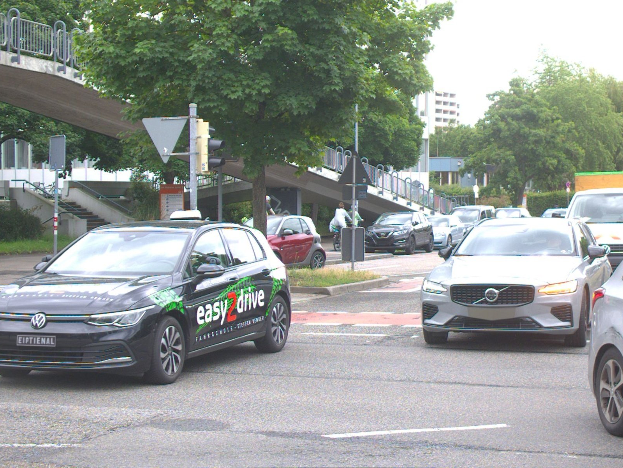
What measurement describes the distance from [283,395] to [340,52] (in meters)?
13.5

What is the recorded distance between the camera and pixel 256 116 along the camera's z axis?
25.9m

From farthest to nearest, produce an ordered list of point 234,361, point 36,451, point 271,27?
point 271,27
point 234,361
point 36,451

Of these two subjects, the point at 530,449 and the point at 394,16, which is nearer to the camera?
the point at 530,449

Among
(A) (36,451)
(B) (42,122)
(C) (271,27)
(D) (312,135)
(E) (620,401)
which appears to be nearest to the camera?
(A) (36,451)

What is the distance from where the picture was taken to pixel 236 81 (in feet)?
78.1

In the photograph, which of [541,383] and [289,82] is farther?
[289,82]

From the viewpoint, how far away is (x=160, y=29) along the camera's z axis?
24.6 m

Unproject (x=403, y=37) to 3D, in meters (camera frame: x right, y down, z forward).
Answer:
(1.82, -3.88, 26.52)

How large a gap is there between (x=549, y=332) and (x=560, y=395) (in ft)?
9.83

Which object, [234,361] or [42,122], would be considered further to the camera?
[42,122]

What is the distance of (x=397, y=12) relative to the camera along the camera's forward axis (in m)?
26.8

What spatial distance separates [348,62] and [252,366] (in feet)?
38.3

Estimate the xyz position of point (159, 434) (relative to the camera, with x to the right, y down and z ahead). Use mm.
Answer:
(-1077, 1402, 9437)

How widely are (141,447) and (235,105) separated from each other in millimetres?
15545

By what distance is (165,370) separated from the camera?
38.9 ft

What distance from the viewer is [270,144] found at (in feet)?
83.5

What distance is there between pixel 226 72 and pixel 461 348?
10.0m

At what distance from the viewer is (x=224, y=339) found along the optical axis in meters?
12.7

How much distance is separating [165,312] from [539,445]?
4143mm

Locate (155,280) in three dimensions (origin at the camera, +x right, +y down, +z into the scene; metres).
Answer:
(-1.44, 0.43, 12.32)

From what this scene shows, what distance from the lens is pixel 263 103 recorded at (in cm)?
2396

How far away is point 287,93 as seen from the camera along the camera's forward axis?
24470 mm
